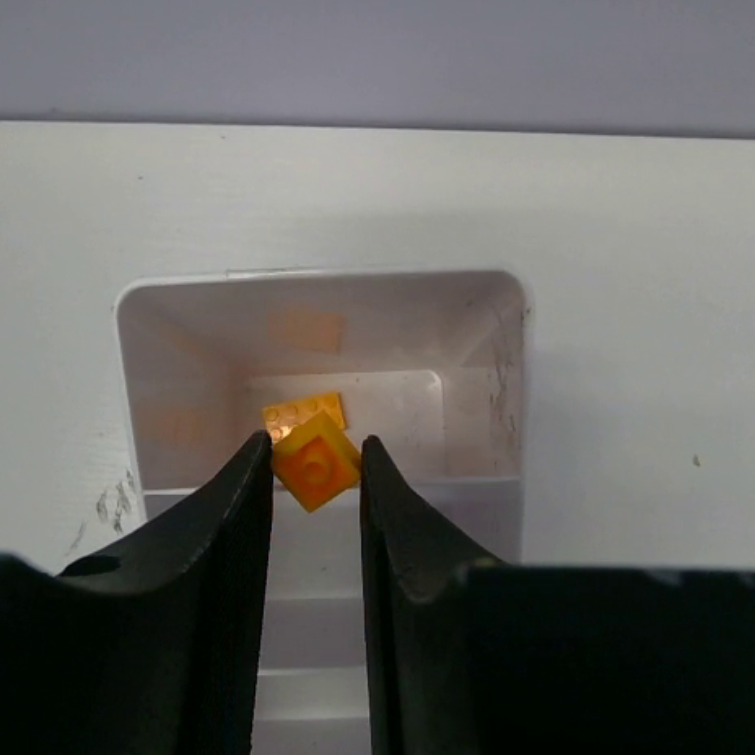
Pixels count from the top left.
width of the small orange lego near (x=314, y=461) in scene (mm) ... 17
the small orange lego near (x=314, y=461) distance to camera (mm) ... 134
